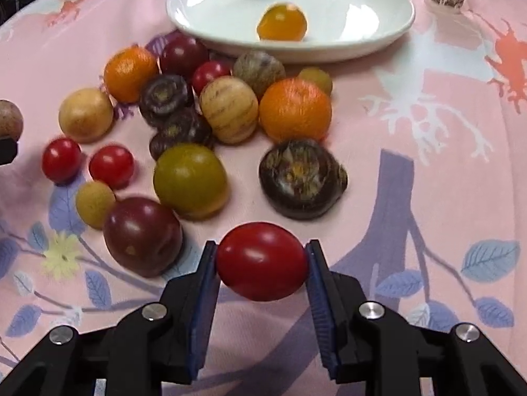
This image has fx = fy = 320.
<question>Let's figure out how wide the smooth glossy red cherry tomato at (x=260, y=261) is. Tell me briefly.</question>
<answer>roughly 31 millimetres</answer>
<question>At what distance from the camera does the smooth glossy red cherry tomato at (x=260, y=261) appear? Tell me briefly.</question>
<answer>Approximately 102 millimetres.</answer>
